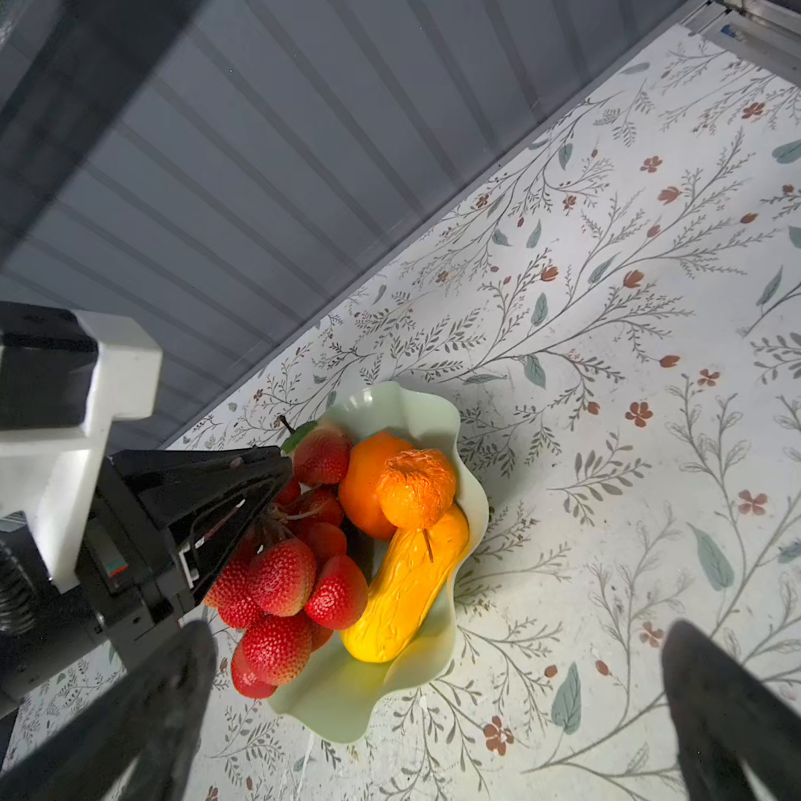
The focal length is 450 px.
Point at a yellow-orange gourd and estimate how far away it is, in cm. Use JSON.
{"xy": [408, 595], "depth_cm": 29.4}
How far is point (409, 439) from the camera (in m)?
0.363
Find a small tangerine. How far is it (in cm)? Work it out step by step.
Position in the image: (418, 485)
Edges: (379, 505), (454, 472)
Apparent span = √((454 - 379)² + (505 - 472)²) = 82 px
Actual span ≈ 5.0 cm
Depth = focal length · actual span / apparent span = 450 · 5.0 / 82 = 27.4 cm
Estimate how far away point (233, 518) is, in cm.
23.7
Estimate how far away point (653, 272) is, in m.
0.337
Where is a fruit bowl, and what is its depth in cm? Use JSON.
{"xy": [356, 708], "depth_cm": 26.6}
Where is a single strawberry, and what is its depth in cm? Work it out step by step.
Position in the image: (322, 453)
Edges: (314, 486), (328, 424)
Apparent span = √((328 - 314)² + (486 - 424)²) = 64 px
Actual span ≈ 4.5 cm
Depth = focal length · actual span / apparent span = 450 · 4.5 / 64 = 31.6 cm
